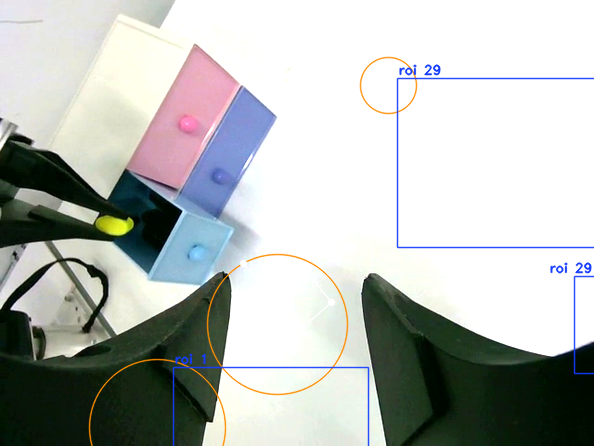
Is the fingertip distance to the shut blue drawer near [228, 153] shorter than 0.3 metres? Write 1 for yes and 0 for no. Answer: 0
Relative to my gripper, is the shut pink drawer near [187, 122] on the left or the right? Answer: Left.
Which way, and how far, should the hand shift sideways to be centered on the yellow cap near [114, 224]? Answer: I'd say 0.159 metres left.
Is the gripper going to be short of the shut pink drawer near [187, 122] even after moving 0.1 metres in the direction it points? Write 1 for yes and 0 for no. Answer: 1
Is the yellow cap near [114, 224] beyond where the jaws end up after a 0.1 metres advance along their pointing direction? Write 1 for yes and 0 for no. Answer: 1
